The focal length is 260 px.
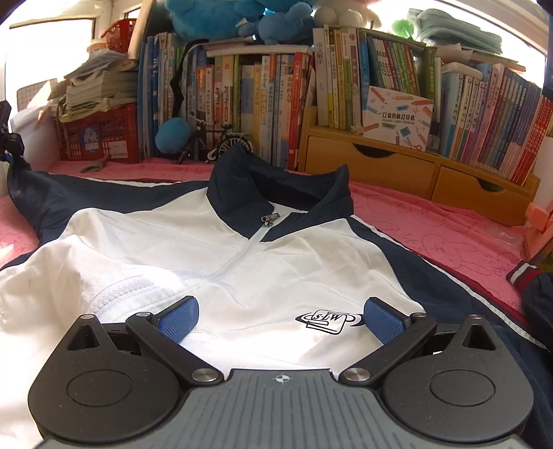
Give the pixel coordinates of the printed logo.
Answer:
(328, 318)

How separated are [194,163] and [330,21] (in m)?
0.403

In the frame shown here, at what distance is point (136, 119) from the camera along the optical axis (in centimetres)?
46.5

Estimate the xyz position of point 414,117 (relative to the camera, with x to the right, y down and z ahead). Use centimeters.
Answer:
(22.5, -20.5, 36.3)

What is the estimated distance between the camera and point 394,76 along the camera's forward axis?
389 mm

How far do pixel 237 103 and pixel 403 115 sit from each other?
31.6 cm

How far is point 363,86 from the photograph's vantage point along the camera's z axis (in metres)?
0.414

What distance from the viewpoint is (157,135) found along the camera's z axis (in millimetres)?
455

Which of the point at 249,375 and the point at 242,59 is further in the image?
the point at 242,59

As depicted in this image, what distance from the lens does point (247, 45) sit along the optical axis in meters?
0.398

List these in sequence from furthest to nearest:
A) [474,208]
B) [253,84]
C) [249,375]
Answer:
[253,84]
[474,208]
[249,375]

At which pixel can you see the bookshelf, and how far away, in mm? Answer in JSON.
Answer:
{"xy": [381, 75], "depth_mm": 396}

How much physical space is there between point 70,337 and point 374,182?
1.511 feet

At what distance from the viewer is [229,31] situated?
383mm

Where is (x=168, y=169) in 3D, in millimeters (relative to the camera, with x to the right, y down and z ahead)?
(-224, -137, 466)

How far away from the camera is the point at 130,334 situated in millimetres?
76

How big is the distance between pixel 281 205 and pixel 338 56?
12.92 inches

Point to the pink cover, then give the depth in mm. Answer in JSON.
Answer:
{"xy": [432, 221], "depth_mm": 366}

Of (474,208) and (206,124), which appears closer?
(474,208)

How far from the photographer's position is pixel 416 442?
0.109 feet
